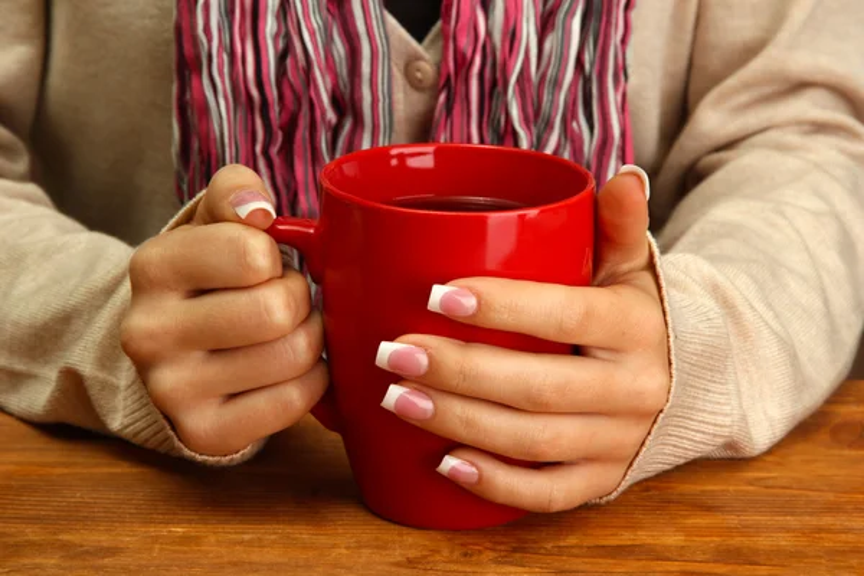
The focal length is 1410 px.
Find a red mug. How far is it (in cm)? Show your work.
Pixel: (401, 280)
Edge pixels: (366, 504), (470, 147)
Span in pixels = sqrt((470 - 366)^2 + (504 - 147)^2) = 372 px
Actual span ≈ 12.0 cm
Depth = focal length * actual span / span in pixels = 1410 * 12.0 / 372 = 45.5 cm
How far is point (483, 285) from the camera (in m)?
0.424
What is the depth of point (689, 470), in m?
0.523
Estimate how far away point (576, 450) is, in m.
0.464
